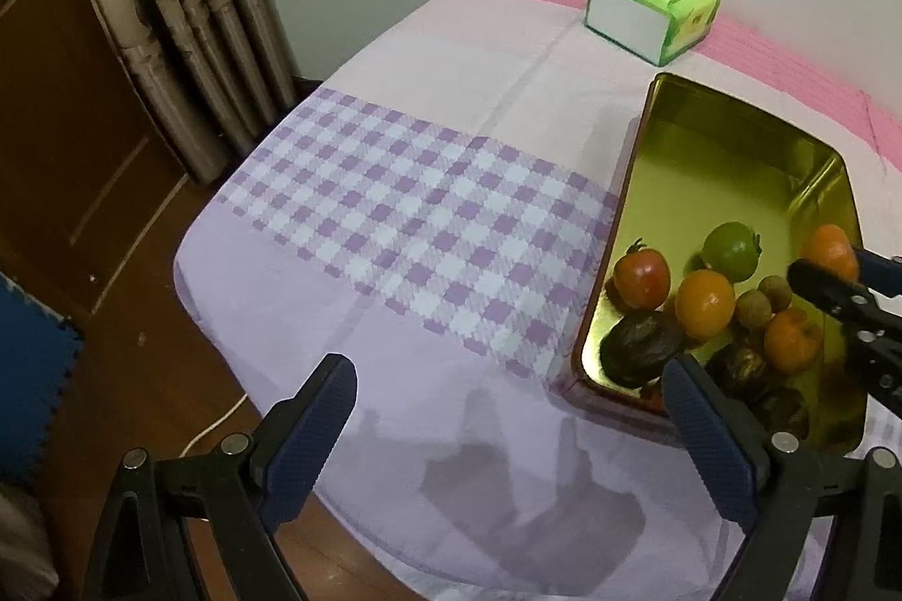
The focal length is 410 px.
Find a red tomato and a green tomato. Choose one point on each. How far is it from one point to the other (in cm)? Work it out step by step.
Red tomato: at (641, 277), depth: about 20.6 cm
Green tomato: at (732, 245), depth: about 21.4 cm
Offset across the image: about 6.5 cm
Depth offset = 21.4 - 20.6 = 0.8 cm
Distance = sqrt(offset across the image^2 + depth offset^2) = sqrt(6.5^2 + 0.8^2) = 6.5 cm
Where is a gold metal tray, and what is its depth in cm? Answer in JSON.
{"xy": [714, 159], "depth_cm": 28.5}
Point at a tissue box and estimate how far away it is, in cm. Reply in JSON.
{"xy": [648, 10], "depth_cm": 31.3}
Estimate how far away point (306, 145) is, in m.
0.28
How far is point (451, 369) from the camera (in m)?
0.20
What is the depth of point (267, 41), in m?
0.81
